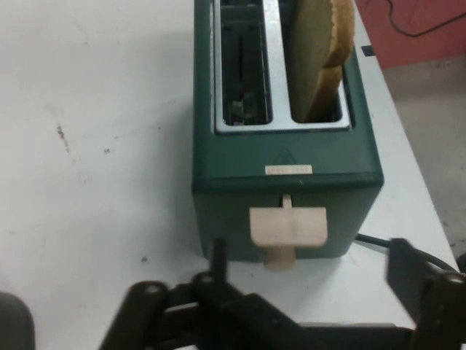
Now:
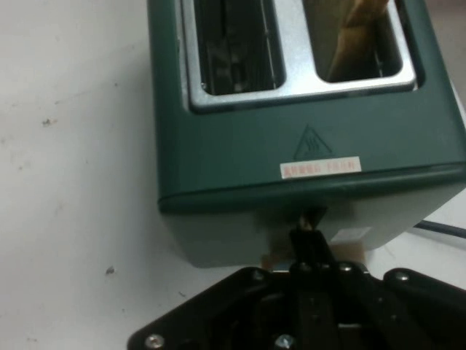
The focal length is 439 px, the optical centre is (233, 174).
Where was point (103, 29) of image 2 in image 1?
[153, 88]
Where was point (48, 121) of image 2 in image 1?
[108, 150]
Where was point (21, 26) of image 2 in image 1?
[93, 81]
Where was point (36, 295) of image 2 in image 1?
[88, 273]
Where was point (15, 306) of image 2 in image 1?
[72, 280]
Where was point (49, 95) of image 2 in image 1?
[110, 131]
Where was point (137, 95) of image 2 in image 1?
[174, 135]
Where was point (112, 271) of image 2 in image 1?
[146, 260]
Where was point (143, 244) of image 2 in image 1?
[170, 242]
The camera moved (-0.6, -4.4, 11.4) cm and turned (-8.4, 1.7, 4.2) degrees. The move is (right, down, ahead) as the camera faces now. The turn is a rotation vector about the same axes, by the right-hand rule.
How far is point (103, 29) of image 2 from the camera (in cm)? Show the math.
Match in image 1: (153, 88)
Lens distortion: small
With the camera's turn undone = (153, 88) rotated by (8.4, -1.7, -4.2) degrees = (127, 25)
Parallax in x = 127 − 103 = 24 px
Pixels from centre = 127 − 233 = -106 px
Depth = (focal length × move right − pixels from centre × move ahead) / parallax = (439 × (-0.6) − (-106) × 11.4) / 24 = (-263.4 − (-1208.4)) / 24 = 945 / 24 = 39.4 cm
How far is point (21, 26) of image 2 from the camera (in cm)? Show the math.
Match in image 1: (93, 81)
Lens distortion: small
With the camera's turn undone = (93, 81) rotated by (8.4, -1.7, -4.2) degrees = (63, 22)
Parallax in x = 63 − 21 = 42 px
Pixels from centre = 63 − 233 = -170 px
Depth = (focal length × move right − pixels from centre × move ahead) / parallax = (439 × (-0.6) − (-170) × 11.4) / 42 = (-263.4 − (-1938)) / 42 = 1674.6 / 42 = 39.9 cm
